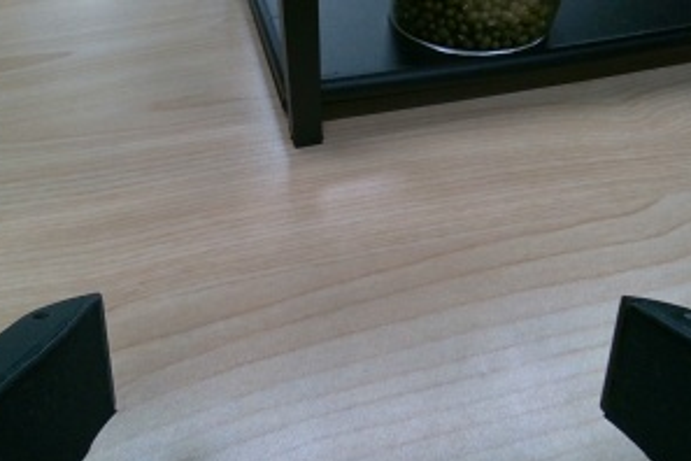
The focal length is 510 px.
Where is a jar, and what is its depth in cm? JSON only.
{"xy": [478, 29], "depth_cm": 17.8}
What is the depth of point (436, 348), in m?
0.13
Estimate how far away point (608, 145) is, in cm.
16.9
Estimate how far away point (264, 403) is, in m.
0.12
